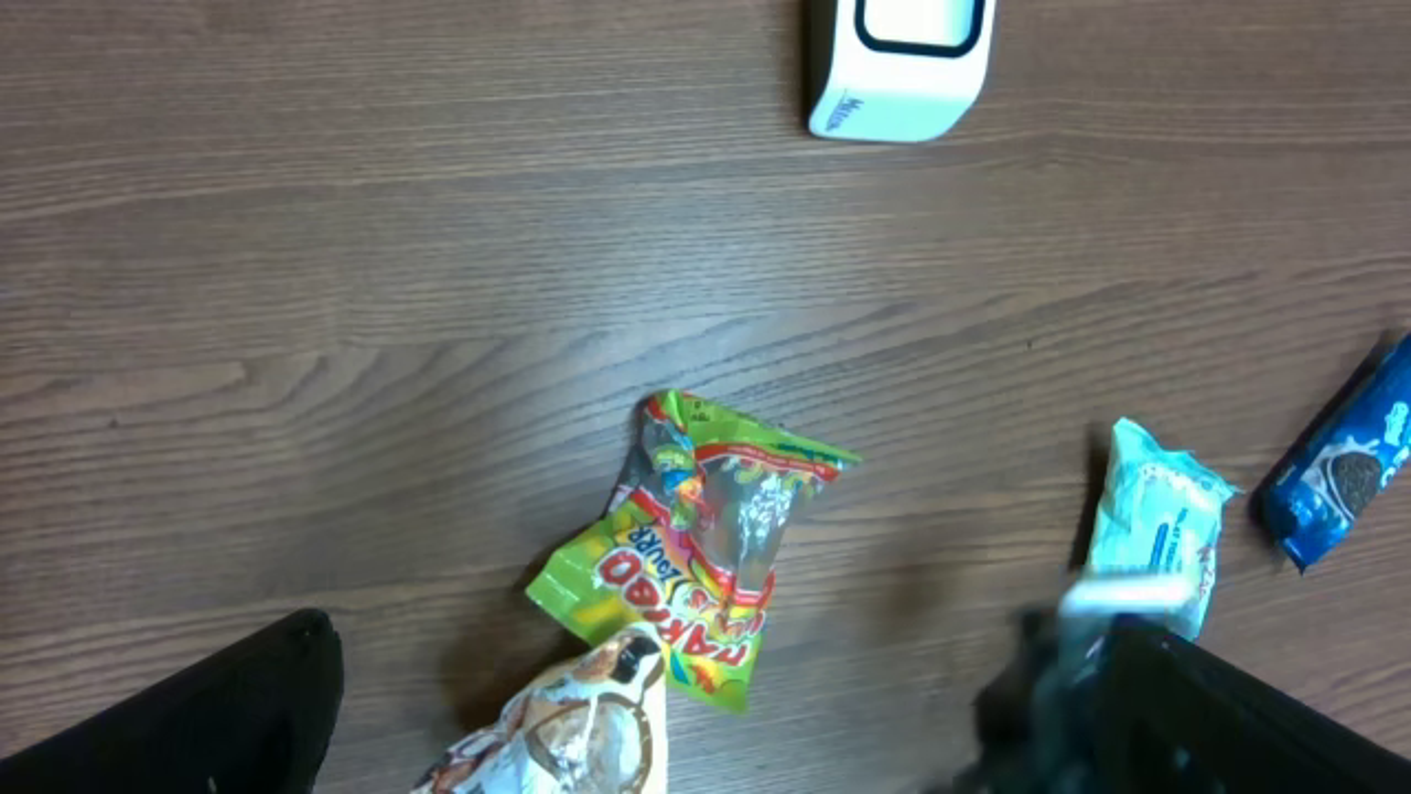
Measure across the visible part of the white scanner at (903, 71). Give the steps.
Actual size ≈ 10.2 cm
Endpoints: (803, 71), (986, 71)
Size in pixels = 986 - 803 = 183 px
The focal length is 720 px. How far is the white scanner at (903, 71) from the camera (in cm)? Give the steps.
Distance = focal length · actual size / size in pixels = 720 · 10.2 / 183 = 40.1 cm
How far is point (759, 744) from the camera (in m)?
0.413
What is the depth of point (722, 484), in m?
0.366
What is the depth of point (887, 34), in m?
0.371
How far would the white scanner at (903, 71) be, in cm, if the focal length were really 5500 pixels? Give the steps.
Distance = focal length · actual size / size in pixels = 5500 · 10.2 / 183 = 306.6 cm
